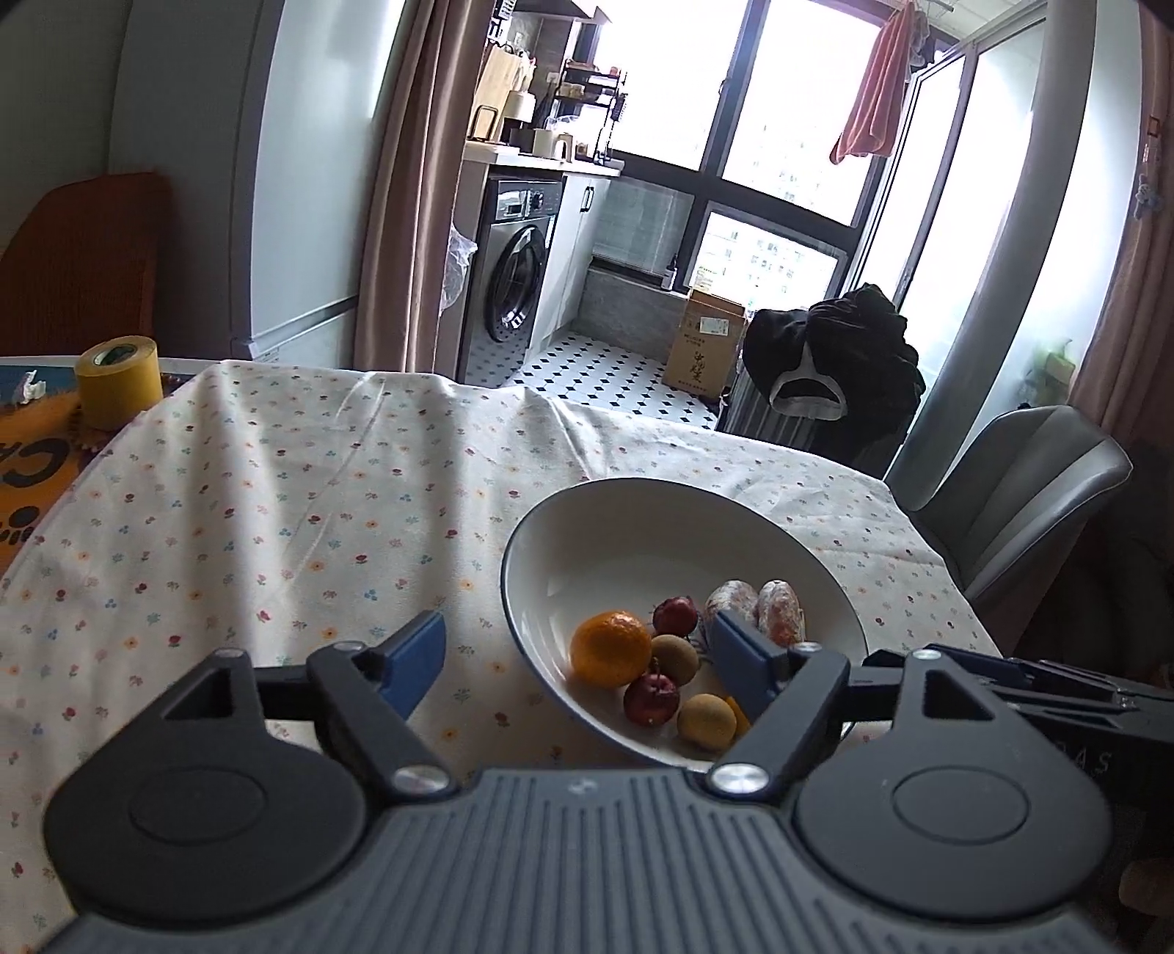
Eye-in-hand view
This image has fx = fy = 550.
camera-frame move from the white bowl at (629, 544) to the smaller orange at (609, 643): 0.7 inches to the left, 1.4 inches down and 3.7 inches back
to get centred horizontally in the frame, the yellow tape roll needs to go right.
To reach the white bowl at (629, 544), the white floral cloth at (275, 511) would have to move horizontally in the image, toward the right.
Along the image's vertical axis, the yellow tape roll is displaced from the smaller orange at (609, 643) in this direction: up.
